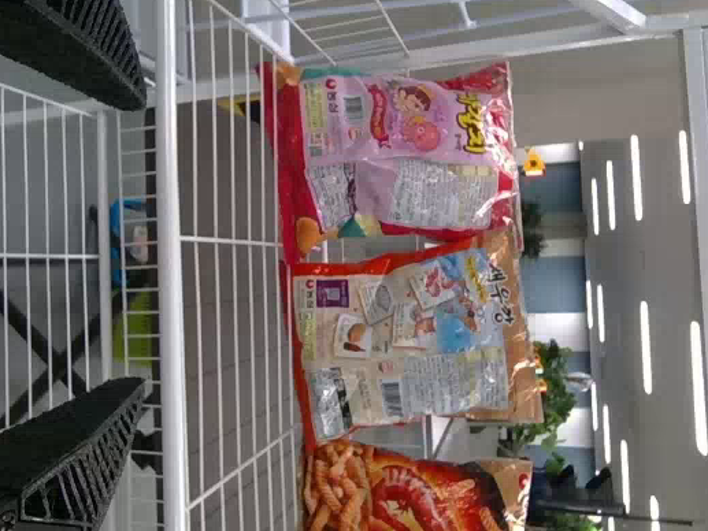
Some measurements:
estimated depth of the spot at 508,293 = 0.459 metres
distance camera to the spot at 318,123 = 0.442 metres
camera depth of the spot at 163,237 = 0.310 metres
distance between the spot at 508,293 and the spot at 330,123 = 0.208 metres
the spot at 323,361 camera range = 0.463 metres
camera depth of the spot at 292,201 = 0.447 metres
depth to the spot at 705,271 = 0.446 metres
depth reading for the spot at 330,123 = 0.442 metres
